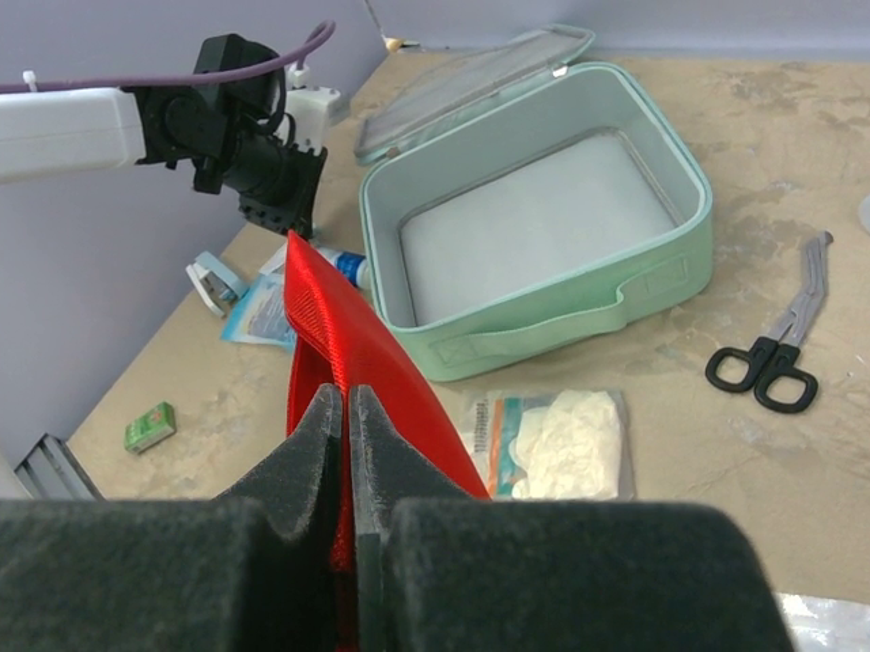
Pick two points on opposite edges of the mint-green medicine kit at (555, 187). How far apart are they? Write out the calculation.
True size ≈ 25.7 cm
Edges: (365, 250), (683, 145)
Size in pixels = √((683 − 365)² + (250 − 145)²) = 335 px
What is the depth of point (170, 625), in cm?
3.1
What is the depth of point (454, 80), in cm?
60.9
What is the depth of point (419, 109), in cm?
59.8
